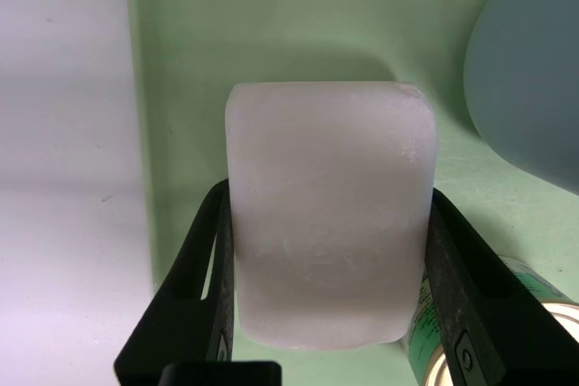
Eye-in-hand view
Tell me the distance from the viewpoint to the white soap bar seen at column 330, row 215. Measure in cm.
roughly 10.7cm
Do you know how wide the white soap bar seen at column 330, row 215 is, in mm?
roughly 61mm
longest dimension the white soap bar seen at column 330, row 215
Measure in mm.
roughly 86mm
